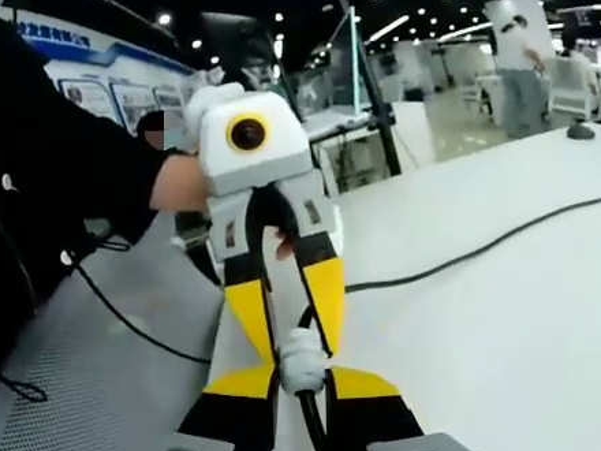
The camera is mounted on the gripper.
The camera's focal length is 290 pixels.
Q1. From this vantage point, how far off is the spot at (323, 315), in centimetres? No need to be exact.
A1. roughly 15 cm

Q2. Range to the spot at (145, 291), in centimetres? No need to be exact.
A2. roughly 29 cm

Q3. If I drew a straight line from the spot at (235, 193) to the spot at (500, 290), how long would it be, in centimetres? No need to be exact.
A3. roughly 27 cm

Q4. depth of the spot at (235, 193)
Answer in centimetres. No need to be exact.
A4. roughly 20 cm

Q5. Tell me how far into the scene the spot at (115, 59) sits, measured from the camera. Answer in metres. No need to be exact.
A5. roughly 2.19 m

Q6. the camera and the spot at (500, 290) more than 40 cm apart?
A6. no

